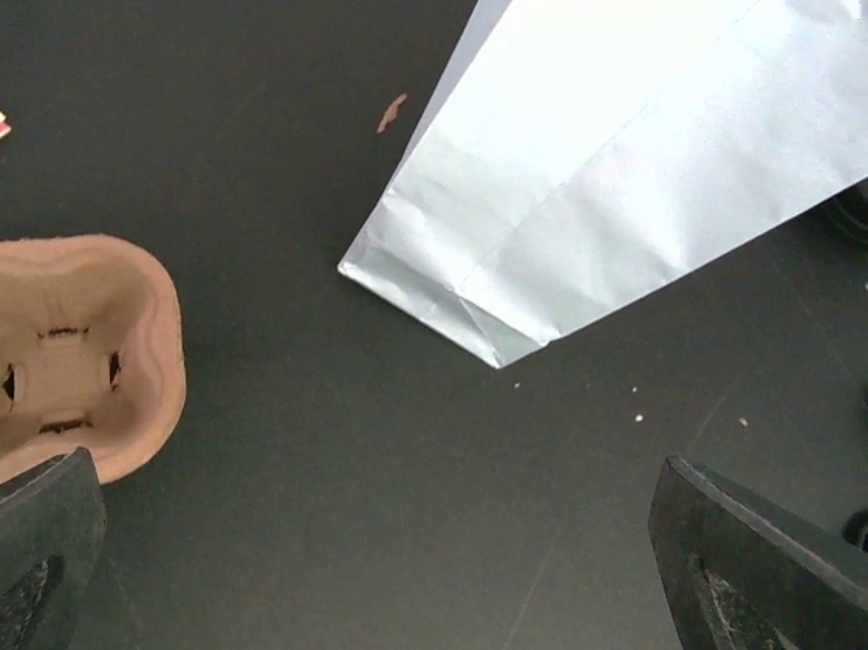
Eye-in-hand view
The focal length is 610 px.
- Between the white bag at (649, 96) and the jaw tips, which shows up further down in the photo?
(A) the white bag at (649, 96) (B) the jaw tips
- B
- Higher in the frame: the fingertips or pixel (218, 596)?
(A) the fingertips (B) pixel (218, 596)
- A
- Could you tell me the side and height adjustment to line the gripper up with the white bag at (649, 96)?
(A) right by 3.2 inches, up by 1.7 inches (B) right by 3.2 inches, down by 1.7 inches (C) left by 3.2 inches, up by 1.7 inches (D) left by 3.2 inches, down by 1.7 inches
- A
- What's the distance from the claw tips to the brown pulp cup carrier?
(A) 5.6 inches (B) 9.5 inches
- B
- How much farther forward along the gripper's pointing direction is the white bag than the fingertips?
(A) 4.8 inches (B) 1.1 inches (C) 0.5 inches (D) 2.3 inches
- A
